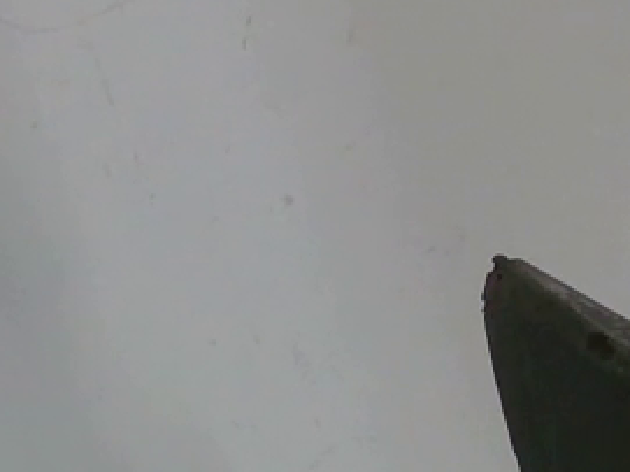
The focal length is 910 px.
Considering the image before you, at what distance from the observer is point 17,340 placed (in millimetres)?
411

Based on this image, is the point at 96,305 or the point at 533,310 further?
the point at 96,305

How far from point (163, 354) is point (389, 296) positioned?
106mm

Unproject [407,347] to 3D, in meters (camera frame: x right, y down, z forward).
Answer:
(0.041, 0.050, 0.421)

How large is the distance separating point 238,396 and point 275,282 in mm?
55

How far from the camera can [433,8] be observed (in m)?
0.406

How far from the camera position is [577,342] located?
0.114 meters

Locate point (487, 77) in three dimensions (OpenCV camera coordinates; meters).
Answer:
(0.076, -0.071, 0.410)

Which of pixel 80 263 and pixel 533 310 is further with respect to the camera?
pixel 80 263

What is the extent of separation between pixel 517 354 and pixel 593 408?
0.092ft

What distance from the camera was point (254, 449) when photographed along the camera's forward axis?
1.384ft

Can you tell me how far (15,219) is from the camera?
1.332ft

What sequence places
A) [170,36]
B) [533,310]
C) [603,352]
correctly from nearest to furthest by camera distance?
[603,352] < [533,310] < [170,36]

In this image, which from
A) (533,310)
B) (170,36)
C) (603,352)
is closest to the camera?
(603,352)

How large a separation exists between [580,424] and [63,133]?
0.331 meters

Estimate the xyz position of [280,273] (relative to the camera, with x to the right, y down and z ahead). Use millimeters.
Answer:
(-17, 16, 414)

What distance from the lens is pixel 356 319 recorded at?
1.372ft

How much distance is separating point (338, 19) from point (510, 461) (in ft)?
0.703

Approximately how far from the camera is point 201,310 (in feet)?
1.359

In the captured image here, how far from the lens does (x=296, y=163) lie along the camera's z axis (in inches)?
16.13

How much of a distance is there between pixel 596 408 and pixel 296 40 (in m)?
0.317

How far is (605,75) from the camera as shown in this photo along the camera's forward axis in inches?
16.26

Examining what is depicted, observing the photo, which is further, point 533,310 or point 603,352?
point 533,310
